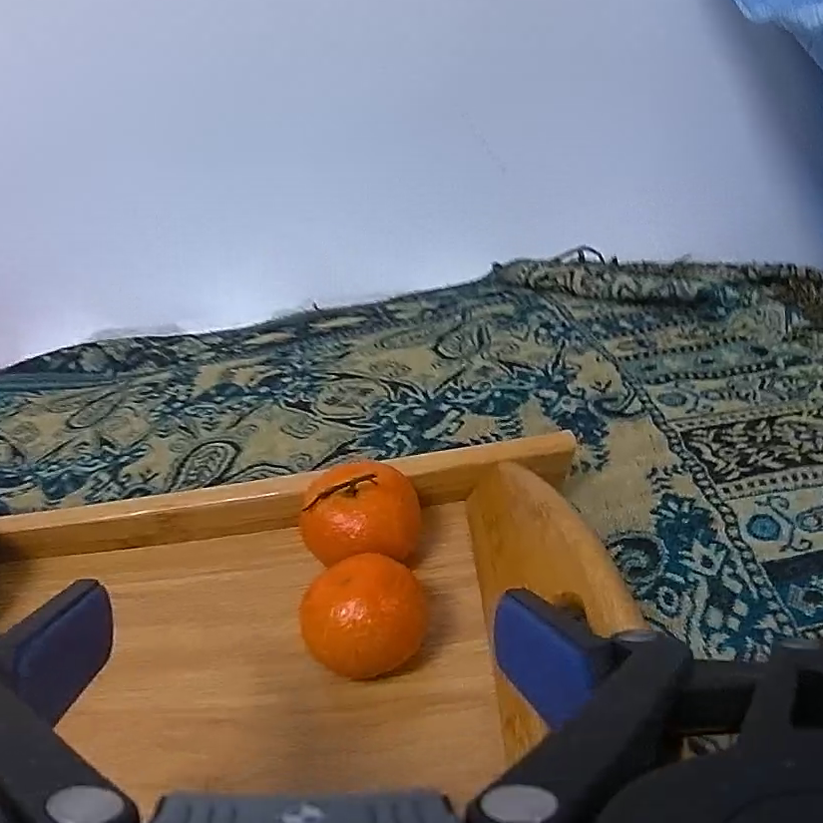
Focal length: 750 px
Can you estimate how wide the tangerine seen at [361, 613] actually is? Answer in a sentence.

Measured across, the tangerine seen at [361, 613] comes to 3.6 centimetres.

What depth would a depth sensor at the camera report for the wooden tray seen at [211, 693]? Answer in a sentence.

The estimated depth of the wooden tray seen at [211, 693] from the camera is 21.4 centimetres.

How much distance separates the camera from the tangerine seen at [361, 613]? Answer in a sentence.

Along the camera's viewing axis, the tangerine seen at [361, 613] is 19.6 centimetres out.

